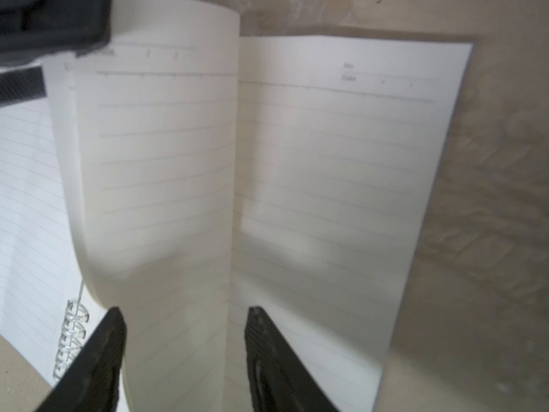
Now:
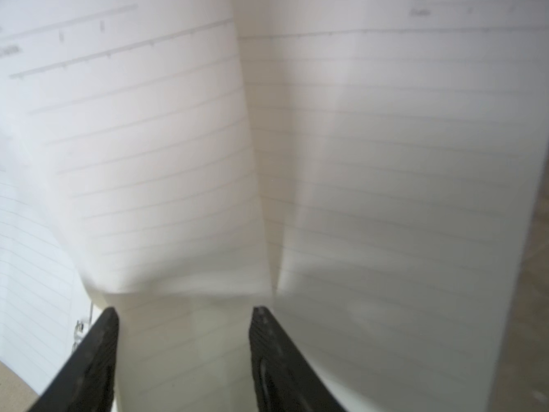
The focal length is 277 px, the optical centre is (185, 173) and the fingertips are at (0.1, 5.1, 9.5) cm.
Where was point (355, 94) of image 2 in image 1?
[303, 135]
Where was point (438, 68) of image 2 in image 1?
[358, 122]
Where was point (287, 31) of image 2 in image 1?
[254, 80]
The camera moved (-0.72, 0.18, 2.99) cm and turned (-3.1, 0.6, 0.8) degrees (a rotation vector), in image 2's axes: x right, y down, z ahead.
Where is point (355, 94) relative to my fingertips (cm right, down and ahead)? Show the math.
Match in image 1: (303, 135)
Lens distortion: small
With the camera's turn undone = (303, 135) rotated by (3.1, -0.6, -0.8) degrees = (300, 118)
Shift in x = 300 - 355 = -55 px
Pixels from centre = 300 - 185 = 115 px
Depth = (focal length × move right - pixels from centre × move ahead) / shift = (277 × (-0.72) - 115 × 2.99) / (-55) = (-199.44 - 343.85) / (-55) = -543.29 / (-55) = 9.9 cm
Right of the camera ≈ 6.1 cm
Down from the camera ≈ -2.6 cm
From the fingertips = (right, down, depth) - fingertips = (6.1, -2.6, 9.9) - (0.1, 5.1, 9.5) = (6.0, -7.7, 0.4) cm
Would the fingertips close on that exact spot? no
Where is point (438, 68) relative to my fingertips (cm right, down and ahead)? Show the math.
Match in image 1: (358, 122)
Lens distortion: small
With the camera's turn undone = (358, 122) rotated by (3.1, -0.6, -0.8) degrees = (355, 104)
Shift in x = 355 - 438 = -83 px
Pixels from centre = 355 - 185 = 170 px
Depth = (focal length × move right - pixels from centre × move ahead) / shift = (277 × (-0.72) - 170 × 2.99) / (-83) = (-199.44 - 508.3) / (-83) = -707.74 / (-83) = 8.5 cm
Right of the camera ≈ 7.8 cm
Down from the camera ≈ -3.0 cm
From the fingertips = (right, down, depth) - fingertips = (7.8, -3.0, 8.5) - (0.1, 5.1, 9.5) = (7.7, -8.1, -1.0) cm
Would the fingertips close on that exact spot? no
